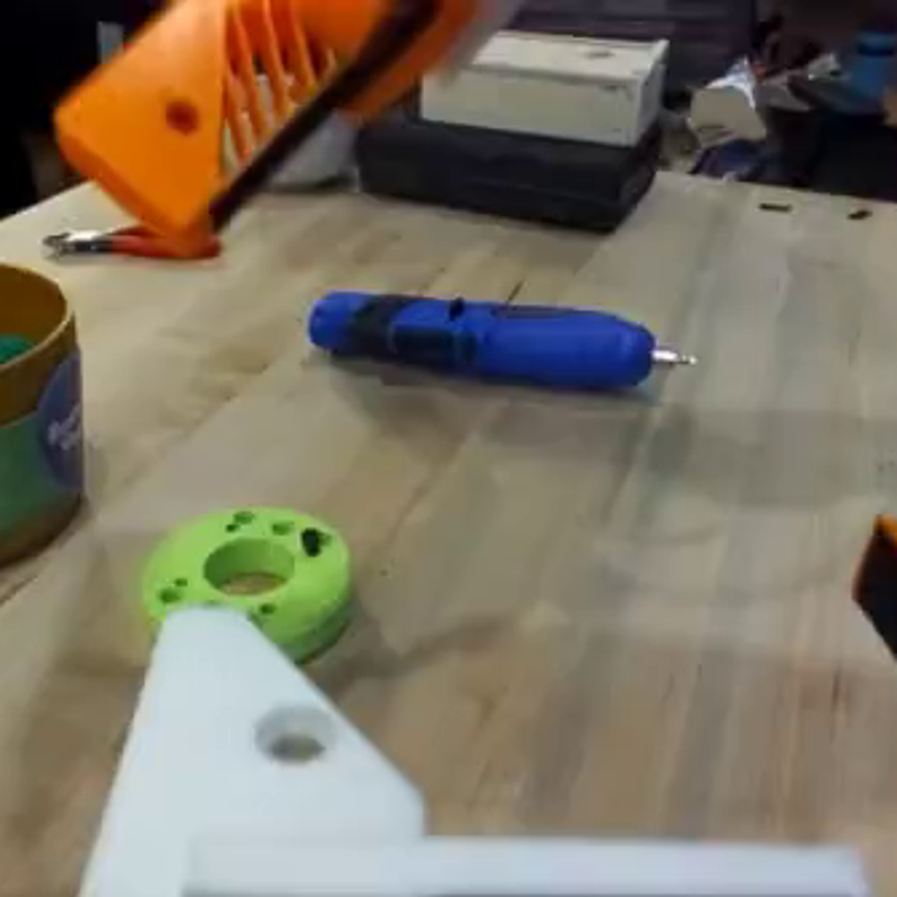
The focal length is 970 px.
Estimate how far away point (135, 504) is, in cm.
47.7
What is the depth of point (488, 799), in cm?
34.2
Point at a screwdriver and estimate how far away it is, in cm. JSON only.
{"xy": [491, 338], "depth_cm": 56.2}
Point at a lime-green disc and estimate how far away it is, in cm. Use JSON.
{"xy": [258, 560], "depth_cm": 42.7}
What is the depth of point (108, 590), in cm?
42.7
